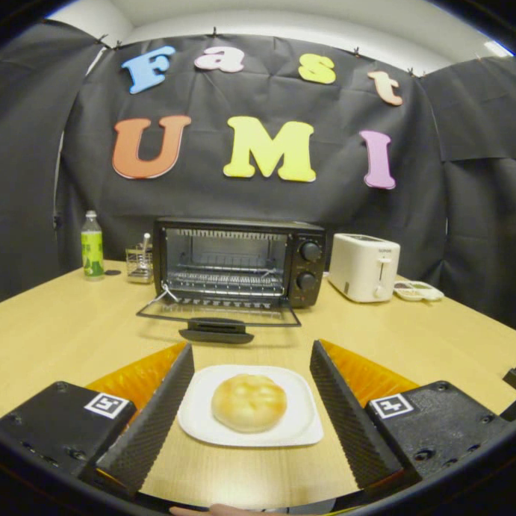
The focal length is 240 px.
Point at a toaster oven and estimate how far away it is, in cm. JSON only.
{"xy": [237, 266], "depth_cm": 64.6}
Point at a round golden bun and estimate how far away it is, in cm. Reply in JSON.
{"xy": [250, 402], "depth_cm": 19.0}
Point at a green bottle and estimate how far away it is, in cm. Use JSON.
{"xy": [90, 234], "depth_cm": 52.7}
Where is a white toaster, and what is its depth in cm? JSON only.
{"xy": [363, 266], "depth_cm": 52.4}
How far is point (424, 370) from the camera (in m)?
0.275
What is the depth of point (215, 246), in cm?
65.7
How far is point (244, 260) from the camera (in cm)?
67.3
